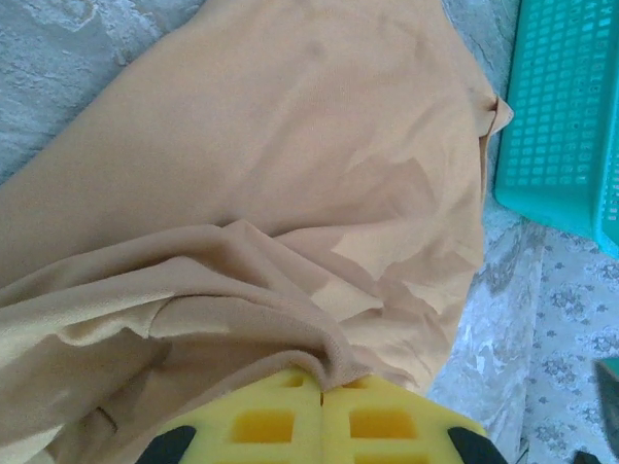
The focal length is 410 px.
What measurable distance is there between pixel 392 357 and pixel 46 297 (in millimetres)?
228

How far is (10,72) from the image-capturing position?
0.13 metres

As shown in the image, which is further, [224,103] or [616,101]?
[616,101]

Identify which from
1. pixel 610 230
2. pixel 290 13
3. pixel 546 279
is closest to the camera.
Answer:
pixel 290 13

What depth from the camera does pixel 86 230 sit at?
136 mm

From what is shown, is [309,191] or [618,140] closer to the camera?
[309,191]

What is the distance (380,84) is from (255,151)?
102 mm

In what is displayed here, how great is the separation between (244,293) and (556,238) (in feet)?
2.31

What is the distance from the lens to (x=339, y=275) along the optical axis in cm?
22.1

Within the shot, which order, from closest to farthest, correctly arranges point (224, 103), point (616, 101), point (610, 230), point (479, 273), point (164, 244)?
point (164, 244), point (224, 103), point (616, 101), point (479, 273), point (610, 230)

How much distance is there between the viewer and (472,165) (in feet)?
1.01

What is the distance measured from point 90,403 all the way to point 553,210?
407 millimetres

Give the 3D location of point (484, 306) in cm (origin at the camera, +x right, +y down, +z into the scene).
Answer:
(19.9, 8.4, 45.5)

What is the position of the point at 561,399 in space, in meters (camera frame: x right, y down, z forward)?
(0.418, 0.278, 0.655)

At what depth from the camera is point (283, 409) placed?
70 millimetres

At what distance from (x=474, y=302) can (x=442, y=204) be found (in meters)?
0.18

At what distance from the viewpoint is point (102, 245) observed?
0.14 m

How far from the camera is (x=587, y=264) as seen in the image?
0.63 m

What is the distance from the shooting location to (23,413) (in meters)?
0.12

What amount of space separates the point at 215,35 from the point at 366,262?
140 millimetres

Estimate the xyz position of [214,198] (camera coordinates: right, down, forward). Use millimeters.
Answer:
(-38, -14, 164)

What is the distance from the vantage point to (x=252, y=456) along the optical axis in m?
0.06
